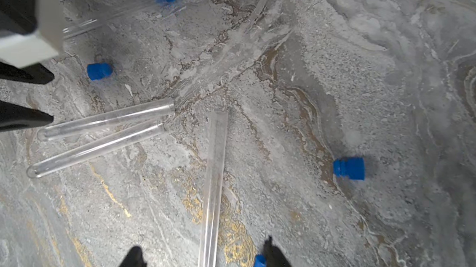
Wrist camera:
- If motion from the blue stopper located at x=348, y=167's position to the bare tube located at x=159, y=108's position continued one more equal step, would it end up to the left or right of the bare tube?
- left
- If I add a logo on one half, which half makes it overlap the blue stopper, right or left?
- right
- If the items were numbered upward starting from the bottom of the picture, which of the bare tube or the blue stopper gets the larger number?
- the bare tube
